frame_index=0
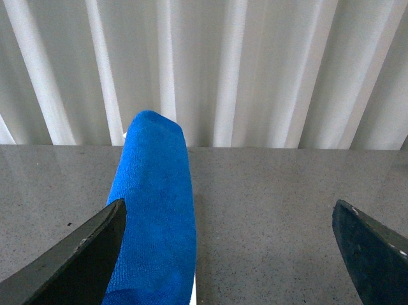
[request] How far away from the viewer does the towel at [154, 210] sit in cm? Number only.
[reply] 25.3
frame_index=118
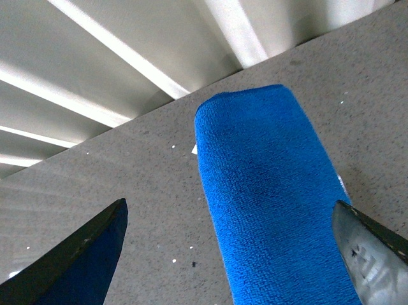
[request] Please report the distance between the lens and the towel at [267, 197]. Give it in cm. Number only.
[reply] 19.1
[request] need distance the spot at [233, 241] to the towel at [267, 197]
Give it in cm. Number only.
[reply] 4.2
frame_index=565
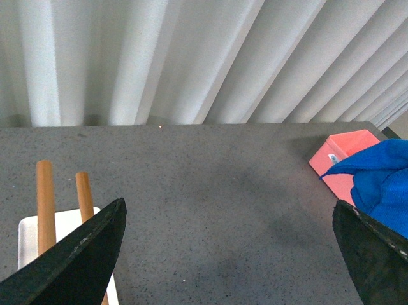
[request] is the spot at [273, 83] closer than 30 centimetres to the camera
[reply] No.
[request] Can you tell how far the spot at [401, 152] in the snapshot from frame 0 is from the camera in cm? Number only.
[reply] 73.3
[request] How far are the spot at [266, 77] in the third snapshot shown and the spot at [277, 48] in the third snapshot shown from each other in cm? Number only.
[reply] 7.3
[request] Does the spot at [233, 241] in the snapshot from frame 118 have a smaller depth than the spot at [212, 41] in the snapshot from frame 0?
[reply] Yes.
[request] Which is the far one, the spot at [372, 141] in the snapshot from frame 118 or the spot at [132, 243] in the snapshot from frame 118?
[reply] spot at [132, 243] in the snapshot from frame 118
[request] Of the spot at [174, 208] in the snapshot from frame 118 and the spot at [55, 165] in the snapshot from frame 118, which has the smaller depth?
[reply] spot at [174, 208] in the snapshot from frame 118
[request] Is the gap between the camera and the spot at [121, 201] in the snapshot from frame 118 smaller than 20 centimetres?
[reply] Yes.
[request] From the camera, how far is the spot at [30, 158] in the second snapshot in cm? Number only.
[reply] 59.8
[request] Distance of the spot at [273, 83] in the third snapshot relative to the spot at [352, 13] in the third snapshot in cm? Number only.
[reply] 23.3
